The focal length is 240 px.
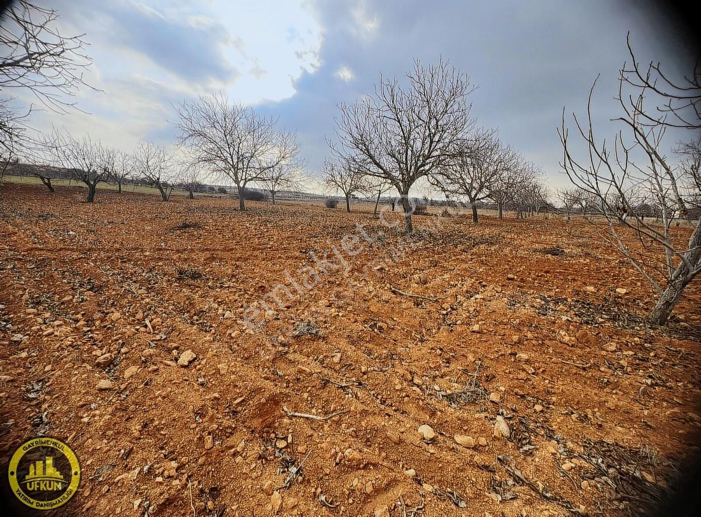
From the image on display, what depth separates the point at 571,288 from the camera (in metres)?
3.88

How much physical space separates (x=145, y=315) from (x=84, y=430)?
1606 mm

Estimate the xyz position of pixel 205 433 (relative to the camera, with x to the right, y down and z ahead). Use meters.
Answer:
(-0.99, 1.19, 1.67)

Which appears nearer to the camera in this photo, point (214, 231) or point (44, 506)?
point (44, 506)

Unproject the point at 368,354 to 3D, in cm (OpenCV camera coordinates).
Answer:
(19, 100, 256)

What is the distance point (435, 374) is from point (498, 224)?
1526 cm

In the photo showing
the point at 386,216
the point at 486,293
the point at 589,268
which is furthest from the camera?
the point at 386,216

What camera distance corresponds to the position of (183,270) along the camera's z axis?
445 centimetres

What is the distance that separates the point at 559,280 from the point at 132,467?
18.8 ft

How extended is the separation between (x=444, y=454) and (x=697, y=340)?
3078 mm

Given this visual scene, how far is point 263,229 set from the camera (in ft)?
29.5

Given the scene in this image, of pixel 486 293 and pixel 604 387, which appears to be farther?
pixel 486 293

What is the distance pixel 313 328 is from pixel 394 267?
2.79 m

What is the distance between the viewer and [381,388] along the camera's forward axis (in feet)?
6.96

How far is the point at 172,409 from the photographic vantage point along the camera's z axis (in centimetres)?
181

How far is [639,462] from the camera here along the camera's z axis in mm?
1437

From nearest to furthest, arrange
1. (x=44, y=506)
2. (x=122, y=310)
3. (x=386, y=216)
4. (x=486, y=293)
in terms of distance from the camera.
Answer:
1. (x=44, y=506)
2. (x=122, y=310)
3. (x=486, y=293)
4. (x=386, y=216)

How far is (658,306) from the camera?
9.21 ft

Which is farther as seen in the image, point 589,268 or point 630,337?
point 589,268

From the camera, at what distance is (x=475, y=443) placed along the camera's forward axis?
1.66 meters

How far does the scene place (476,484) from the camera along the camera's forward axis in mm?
1409

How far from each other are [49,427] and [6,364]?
0.99 metres

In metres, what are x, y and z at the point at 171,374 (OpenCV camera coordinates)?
(-1.57, 1.01, 2.13)
